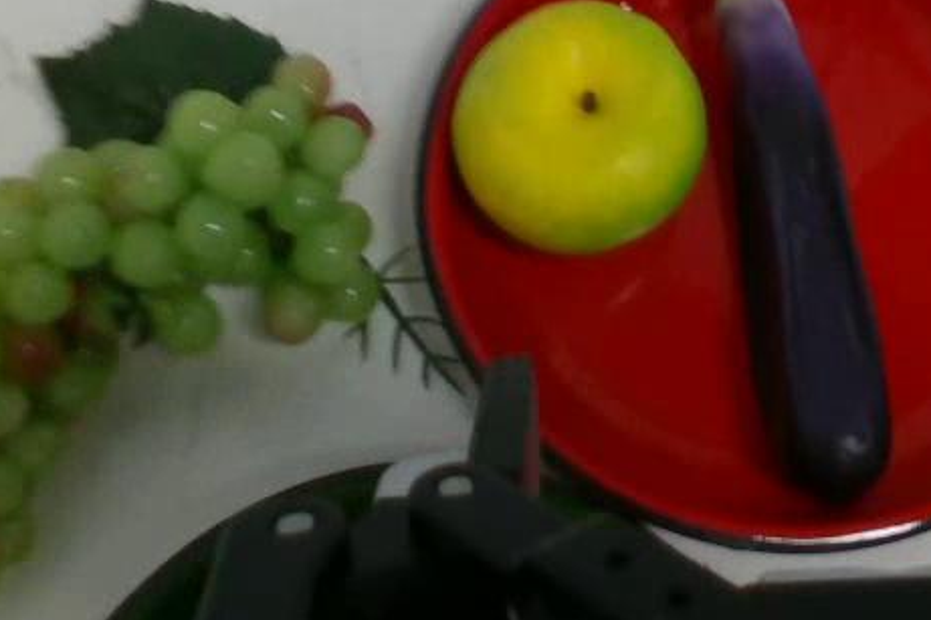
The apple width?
8.0 cm.
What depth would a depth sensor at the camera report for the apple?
37.5 cm.
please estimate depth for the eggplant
38.6 cm.
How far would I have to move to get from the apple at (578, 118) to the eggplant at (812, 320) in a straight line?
9.8 cm.
